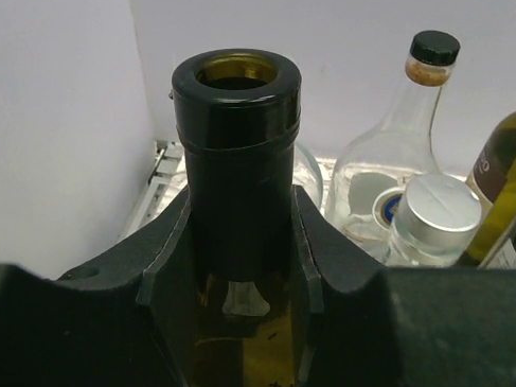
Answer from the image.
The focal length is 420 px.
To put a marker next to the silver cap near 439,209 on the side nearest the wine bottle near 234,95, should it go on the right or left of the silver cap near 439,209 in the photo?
left

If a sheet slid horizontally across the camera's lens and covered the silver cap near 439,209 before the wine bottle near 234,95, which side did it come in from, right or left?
right

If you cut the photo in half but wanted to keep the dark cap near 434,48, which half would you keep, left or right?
right

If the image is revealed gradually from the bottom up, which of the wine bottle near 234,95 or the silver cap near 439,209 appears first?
the silver cap

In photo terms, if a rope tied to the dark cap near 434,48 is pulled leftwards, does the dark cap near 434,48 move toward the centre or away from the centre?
toward the centre

